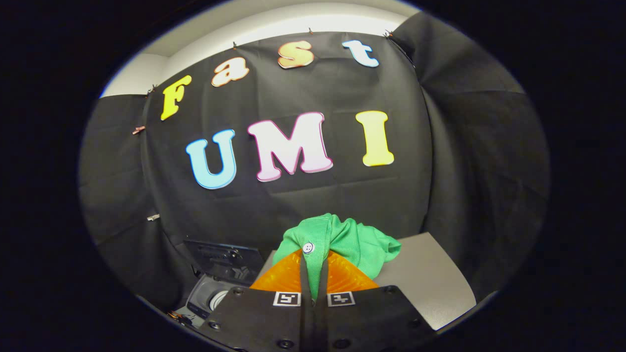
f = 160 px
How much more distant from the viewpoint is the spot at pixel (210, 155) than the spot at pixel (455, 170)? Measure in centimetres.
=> I'd say 18.6 cm.
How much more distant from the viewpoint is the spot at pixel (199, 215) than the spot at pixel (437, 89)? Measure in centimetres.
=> I'd say 28.3 cm.
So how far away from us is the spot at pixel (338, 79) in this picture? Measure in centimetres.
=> The spot at pixel (338, 79) sits about 66.4 cm away.
